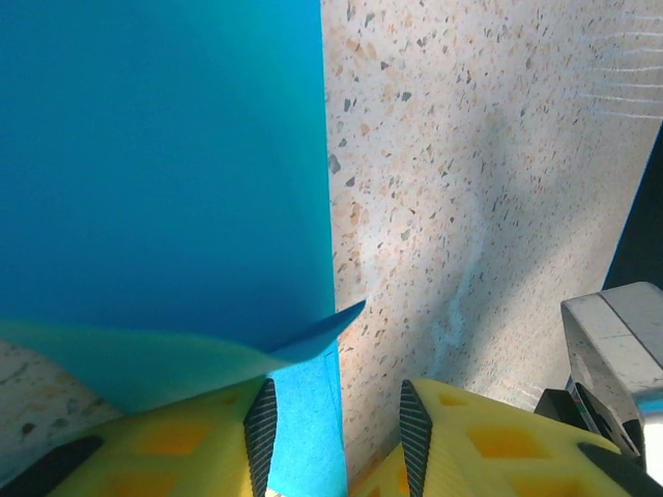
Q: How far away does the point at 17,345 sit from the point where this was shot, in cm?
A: About 5.5 centimeters.
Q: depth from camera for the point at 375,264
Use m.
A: About 0.112 meters.
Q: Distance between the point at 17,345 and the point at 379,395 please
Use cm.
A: About 11.1 centimeters.
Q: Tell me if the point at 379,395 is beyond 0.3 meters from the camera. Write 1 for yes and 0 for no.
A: 0
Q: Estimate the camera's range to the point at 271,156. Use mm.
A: About 74 millimeters.
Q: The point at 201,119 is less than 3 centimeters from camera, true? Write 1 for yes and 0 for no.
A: 0
